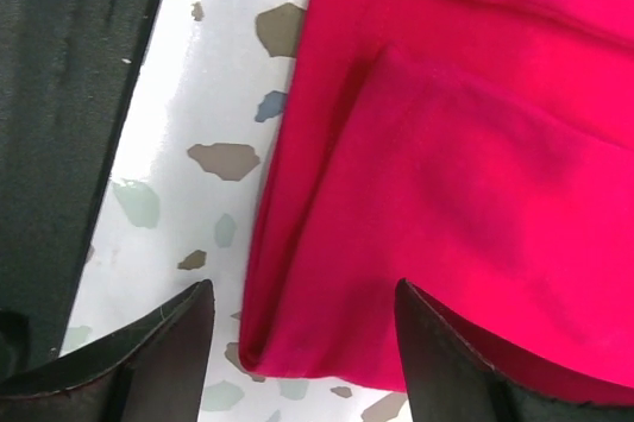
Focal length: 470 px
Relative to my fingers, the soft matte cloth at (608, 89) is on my right.
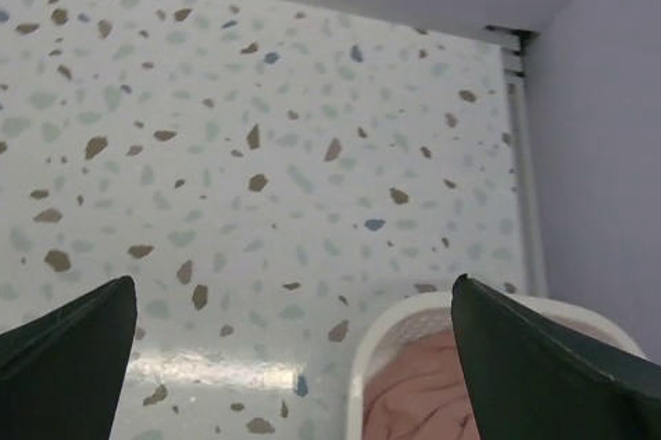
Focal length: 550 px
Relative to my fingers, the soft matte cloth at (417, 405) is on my right.
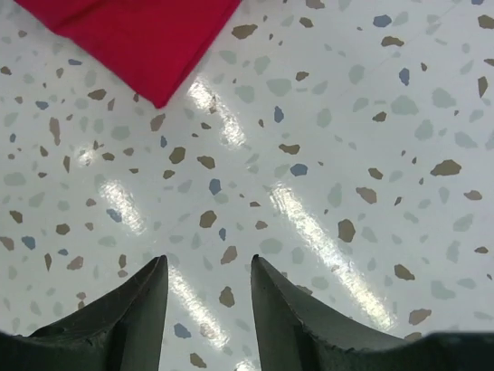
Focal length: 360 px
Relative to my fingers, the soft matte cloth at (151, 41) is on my left.
